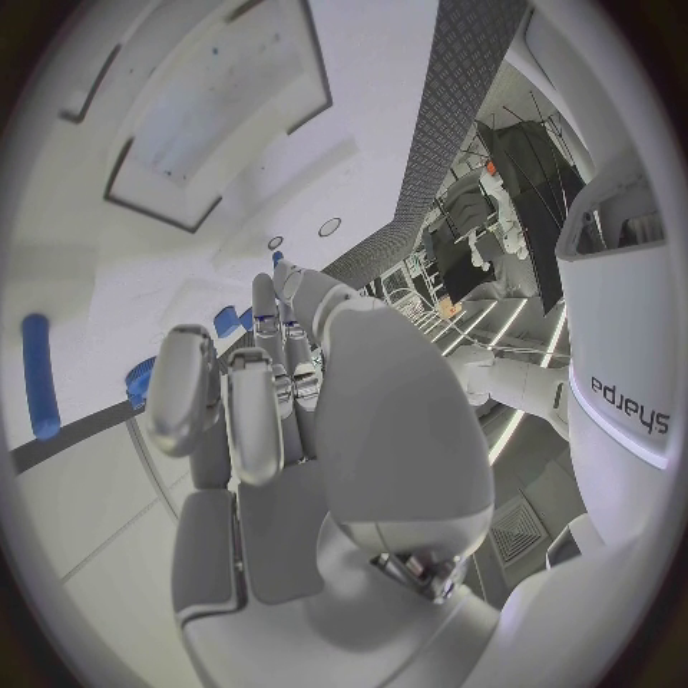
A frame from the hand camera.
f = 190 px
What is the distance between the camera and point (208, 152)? Looks like 5.2 cm.
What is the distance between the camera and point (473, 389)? Looks like 38.2 cm.
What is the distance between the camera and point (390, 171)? Looks like 13.9 cm.
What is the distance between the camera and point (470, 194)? Looks like 110.3 cm.
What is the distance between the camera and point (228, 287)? Looks like 13.9 cm.
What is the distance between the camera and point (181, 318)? Looks like 12.5 cm.
